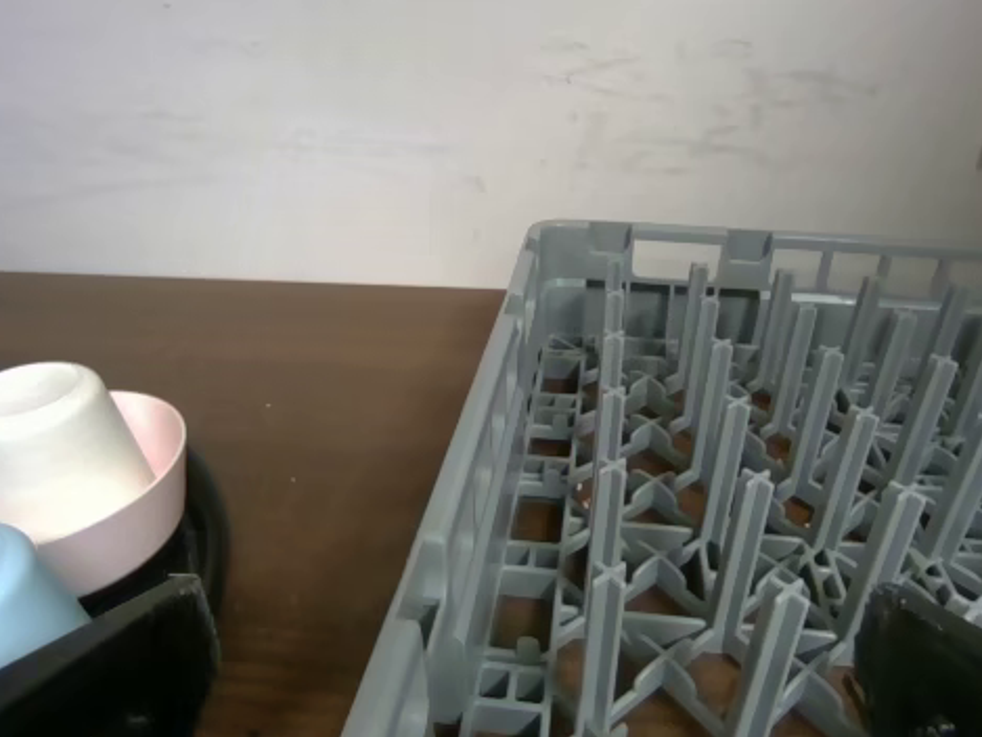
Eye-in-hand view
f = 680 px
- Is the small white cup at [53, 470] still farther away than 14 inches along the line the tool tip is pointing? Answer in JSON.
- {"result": false}
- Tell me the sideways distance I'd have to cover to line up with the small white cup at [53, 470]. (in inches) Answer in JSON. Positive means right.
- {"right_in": -8.4}
